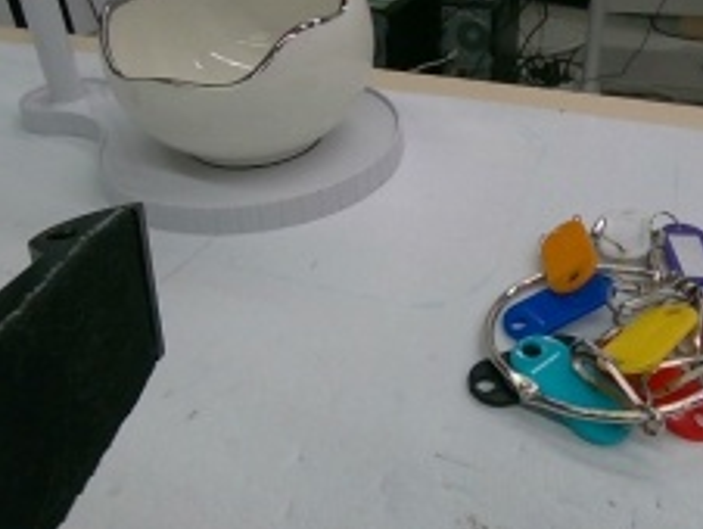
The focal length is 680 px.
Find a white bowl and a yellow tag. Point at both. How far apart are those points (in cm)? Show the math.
White bowl: at (237, 35), depth ≈ 38.6 cm
Yellow tag: at (664, 325), depth ≈ 23.2 cm
Offset across the image ≈ 23.0 cm
Depth offset = 38.6 - 23.2 = 15.4 cm
Straight-line distance = sqrt(offset across the image^2 + depth offset^2) = sqrt(23.0^2 + 15.4^2) = 27.7 cm
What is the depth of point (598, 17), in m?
1.758
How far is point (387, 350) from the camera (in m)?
0.252
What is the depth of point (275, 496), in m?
0.201
